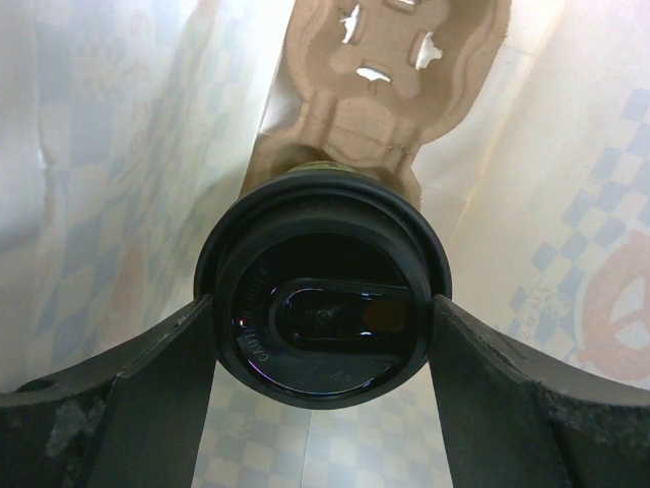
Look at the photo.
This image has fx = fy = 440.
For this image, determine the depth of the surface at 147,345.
4.0 inches

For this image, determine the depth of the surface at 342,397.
5.7 inches

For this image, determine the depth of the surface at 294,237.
5.2 inches

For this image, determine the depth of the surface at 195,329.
4.8 inches

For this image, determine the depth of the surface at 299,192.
5.3 inches

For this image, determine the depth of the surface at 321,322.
5.6 inches

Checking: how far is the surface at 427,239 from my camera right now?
5.5 inches

